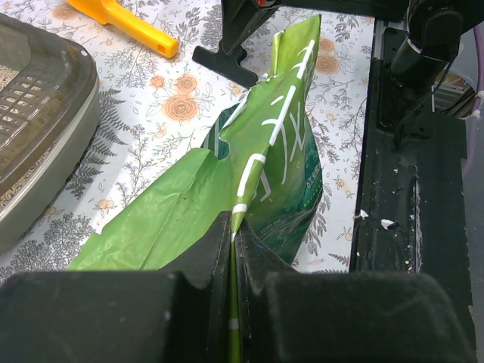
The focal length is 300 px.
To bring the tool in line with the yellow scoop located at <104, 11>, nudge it left.
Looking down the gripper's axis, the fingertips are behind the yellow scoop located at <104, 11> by 36.9 centimeters.
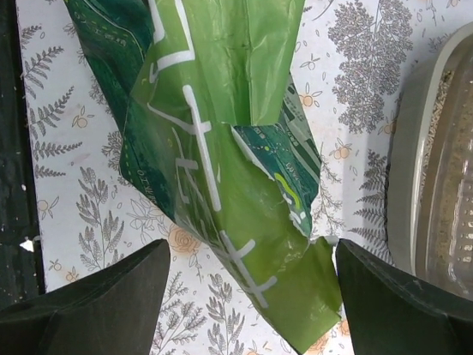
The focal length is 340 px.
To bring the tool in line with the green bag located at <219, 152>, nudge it left.
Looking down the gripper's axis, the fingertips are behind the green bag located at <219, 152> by 0.9 centimeters.
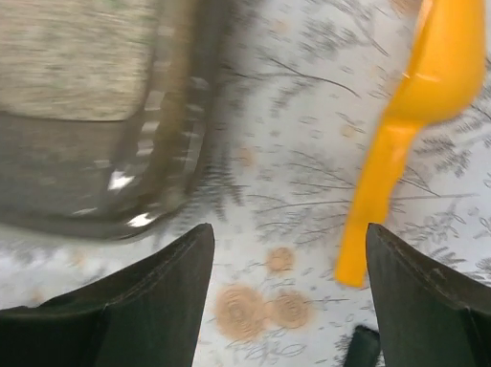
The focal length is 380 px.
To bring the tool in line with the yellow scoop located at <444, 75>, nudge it right.
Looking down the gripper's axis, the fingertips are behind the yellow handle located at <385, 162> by 7.2 centimeters.
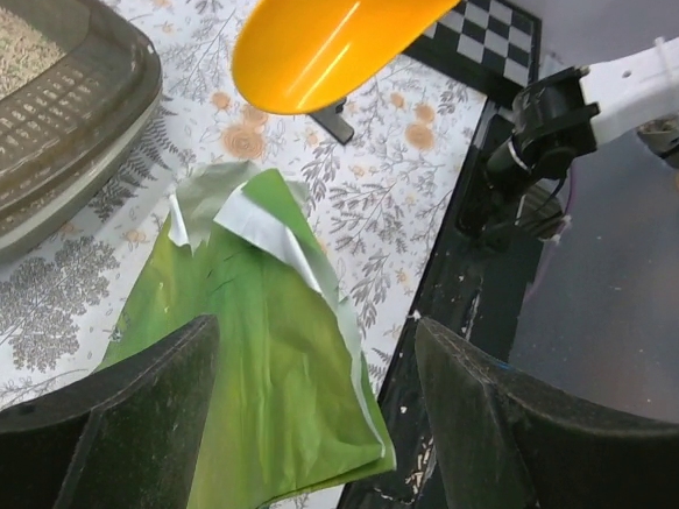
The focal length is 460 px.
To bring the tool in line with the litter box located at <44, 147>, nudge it left.
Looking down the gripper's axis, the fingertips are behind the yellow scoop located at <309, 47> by 10.8 centimeters.
